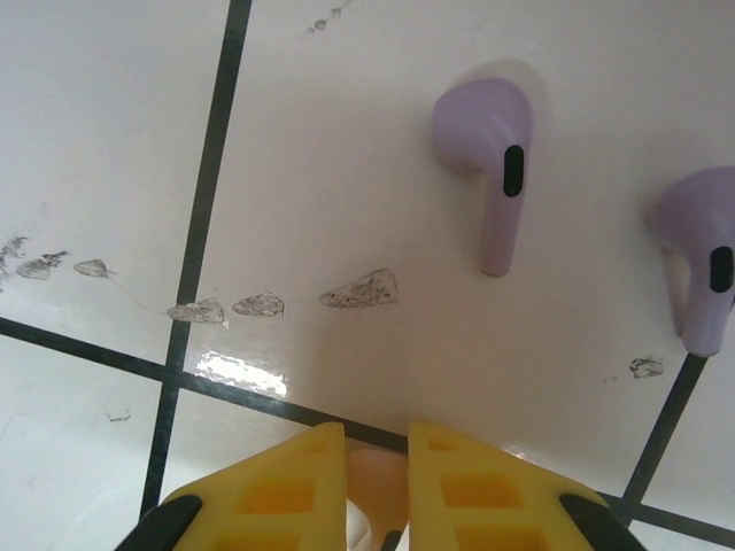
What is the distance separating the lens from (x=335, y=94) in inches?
3.22

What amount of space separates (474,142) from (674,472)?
78 millimetres

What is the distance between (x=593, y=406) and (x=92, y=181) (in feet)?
0.358

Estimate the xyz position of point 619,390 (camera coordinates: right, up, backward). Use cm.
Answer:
(5.0, -2.2, -8.9)

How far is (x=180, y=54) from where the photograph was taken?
83 millimetres

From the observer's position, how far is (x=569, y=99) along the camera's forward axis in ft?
0.258

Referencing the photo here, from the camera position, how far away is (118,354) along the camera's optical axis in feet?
0.317

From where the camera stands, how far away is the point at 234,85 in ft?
0.272

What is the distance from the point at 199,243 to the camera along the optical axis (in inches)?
3.54

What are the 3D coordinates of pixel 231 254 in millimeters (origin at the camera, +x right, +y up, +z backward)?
(-27, 5, -90)

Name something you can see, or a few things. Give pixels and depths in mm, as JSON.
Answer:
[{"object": "small pale-pink earbud", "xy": [379, 482], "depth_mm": 93}]

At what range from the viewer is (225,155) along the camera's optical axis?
0.086 m

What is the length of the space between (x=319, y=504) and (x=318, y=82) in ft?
0.227

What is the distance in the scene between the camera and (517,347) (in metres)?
0.088

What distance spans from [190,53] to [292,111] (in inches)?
0.85
